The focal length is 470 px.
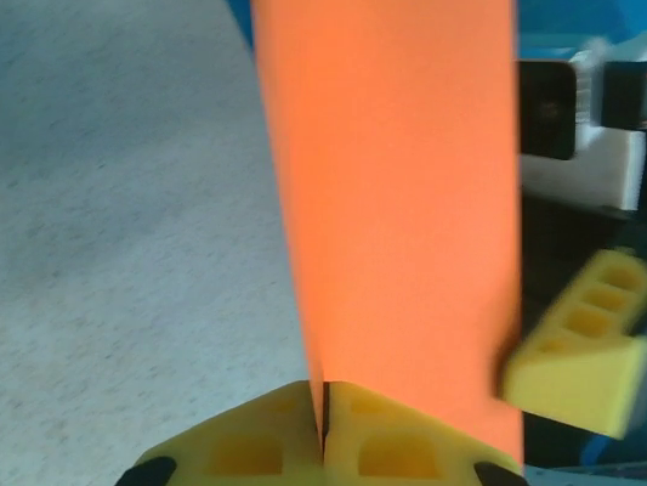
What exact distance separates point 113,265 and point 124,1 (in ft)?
0.933

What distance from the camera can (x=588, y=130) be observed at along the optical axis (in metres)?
0.175

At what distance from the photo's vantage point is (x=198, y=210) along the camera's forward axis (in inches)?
18.08

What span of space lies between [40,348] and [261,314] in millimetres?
220

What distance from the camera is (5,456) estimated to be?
0.268 metres

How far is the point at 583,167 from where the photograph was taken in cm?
18.9

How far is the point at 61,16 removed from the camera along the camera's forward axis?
39.7 centimetres

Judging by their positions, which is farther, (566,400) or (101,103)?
(101,103)

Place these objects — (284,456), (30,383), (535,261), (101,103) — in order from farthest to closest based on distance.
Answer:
(101,103) → (30,383) → (535,261) → (284,456)

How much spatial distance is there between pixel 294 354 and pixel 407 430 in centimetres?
45.0

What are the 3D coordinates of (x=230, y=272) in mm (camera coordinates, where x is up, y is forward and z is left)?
(-29, 468, 93)

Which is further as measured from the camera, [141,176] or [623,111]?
[141,176]

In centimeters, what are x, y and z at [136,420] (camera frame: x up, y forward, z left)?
(-12.8, 33.9, 13.4)

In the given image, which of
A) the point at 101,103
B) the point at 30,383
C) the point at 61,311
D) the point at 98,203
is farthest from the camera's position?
the point at 101,103

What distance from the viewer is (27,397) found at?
286mm

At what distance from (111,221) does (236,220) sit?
0.148 meters

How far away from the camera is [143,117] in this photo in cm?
44.0

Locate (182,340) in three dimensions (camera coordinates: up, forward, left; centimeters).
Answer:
(-8.2, 39.5, 11.8)

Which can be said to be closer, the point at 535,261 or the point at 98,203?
the point at 535,261

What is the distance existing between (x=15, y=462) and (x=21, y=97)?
0.251m

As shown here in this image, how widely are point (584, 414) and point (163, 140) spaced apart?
1.355 ft

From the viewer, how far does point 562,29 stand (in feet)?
1.833

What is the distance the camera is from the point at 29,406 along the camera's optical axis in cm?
28.6
